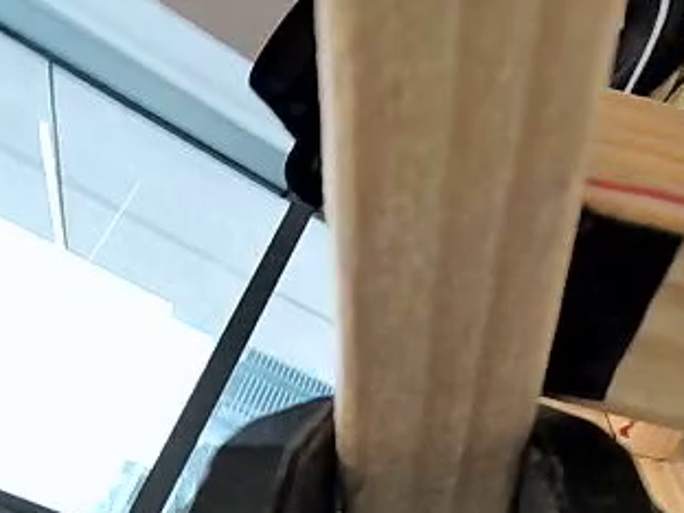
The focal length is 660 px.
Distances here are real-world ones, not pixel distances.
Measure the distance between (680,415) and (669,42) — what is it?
487mm

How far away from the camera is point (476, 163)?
0.206 ft

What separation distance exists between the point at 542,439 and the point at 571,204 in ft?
0.092

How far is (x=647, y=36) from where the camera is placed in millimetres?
507

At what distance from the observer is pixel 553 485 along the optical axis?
66mm

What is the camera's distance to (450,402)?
7.1 cm

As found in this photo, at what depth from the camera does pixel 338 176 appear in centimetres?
6.5

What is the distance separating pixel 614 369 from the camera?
0.264ft

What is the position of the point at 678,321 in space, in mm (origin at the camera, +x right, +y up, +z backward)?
(41, -8, -78)

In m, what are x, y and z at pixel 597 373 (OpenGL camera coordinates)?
(0.033, -0.015, -0.081)

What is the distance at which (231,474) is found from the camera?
0.072 meters

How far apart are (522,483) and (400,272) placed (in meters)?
0.031

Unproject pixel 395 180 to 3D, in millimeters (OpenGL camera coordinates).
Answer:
(5, 7, -64)

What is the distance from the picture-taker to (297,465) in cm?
7.3

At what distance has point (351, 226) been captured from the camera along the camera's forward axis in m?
0.066
